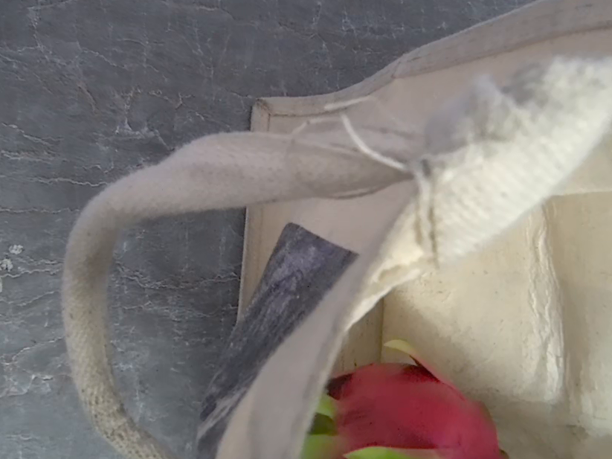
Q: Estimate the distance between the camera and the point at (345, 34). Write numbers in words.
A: Three hundred eighty-seven millimetres.
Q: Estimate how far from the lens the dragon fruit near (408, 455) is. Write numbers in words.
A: Two hundred forty-two millimetres.
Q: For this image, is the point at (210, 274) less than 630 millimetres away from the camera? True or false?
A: True.
